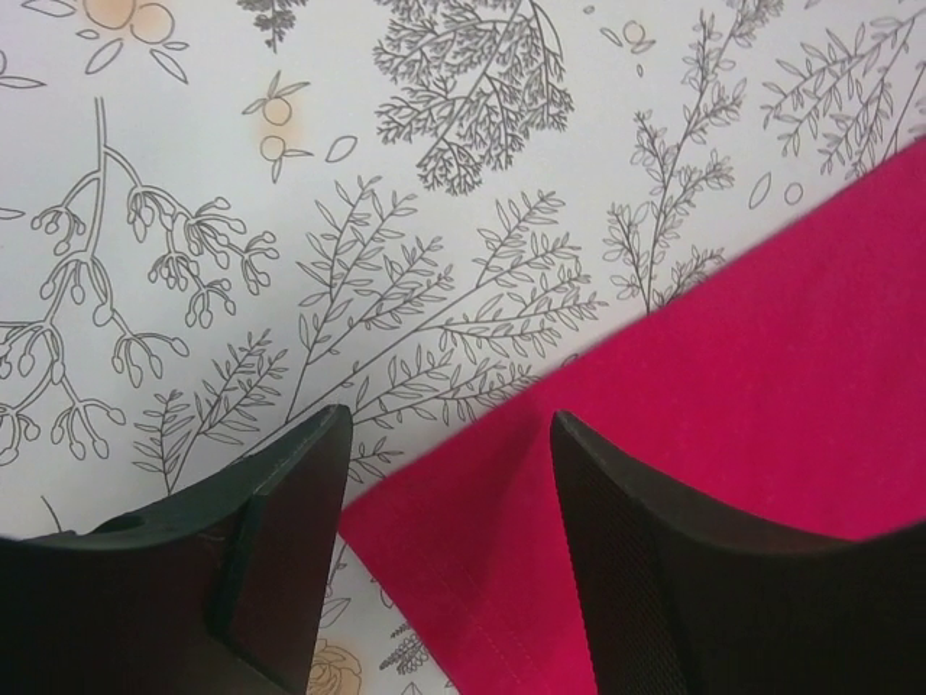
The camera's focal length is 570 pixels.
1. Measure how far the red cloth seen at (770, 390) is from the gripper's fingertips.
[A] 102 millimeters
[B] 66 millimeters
[A] 102 millimeters
